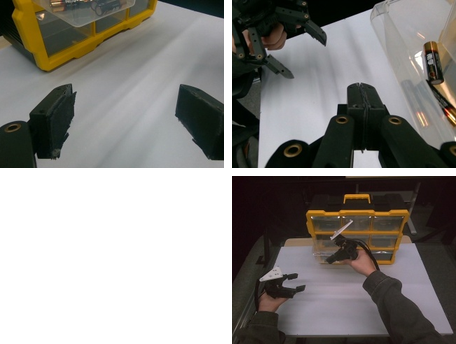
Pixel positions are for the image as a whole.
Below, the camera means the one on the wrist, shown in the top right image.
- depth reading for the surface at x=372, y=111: 81 mm
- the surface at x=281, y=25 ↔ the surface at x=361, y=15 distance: 240 mm
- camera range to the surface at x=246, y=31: 220 mm
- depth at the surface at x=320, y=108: 312 mm
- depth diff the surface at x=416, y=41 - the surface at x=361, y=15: -80 mm
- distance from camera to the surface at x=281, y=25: 256 mm
